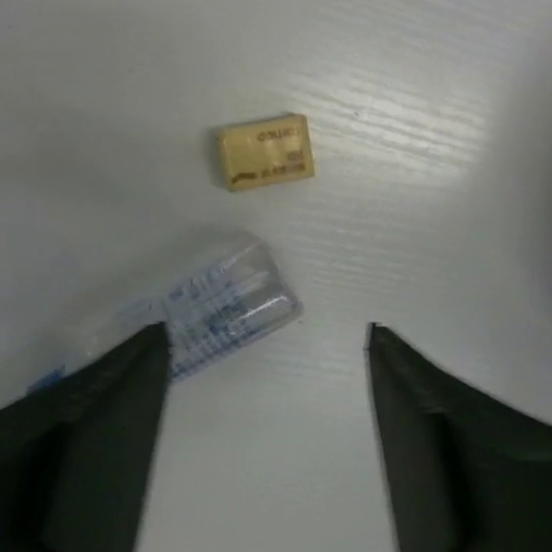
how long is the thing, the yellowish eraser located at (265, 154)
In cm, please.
3.3cm

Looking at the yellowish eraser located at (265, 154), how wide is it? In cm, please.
2.3cm

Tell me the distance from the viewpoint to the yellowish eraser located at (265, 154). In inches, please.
7.7in

